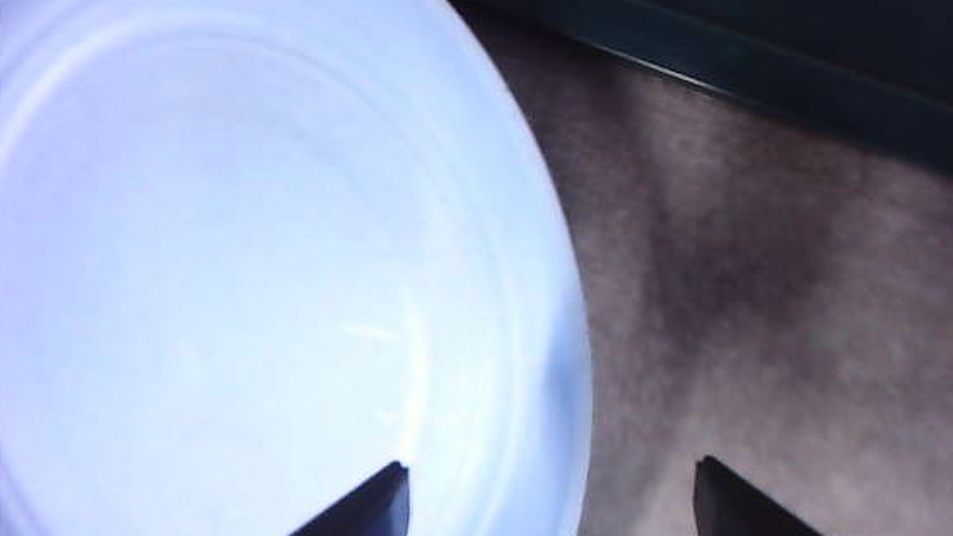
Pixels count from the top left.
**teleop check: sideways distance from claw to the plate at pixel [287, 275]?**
left: 5.9 cm

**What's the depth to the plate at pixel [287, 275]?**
approx. 17.1 cm

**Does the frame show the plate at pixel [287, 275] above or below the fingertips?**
above

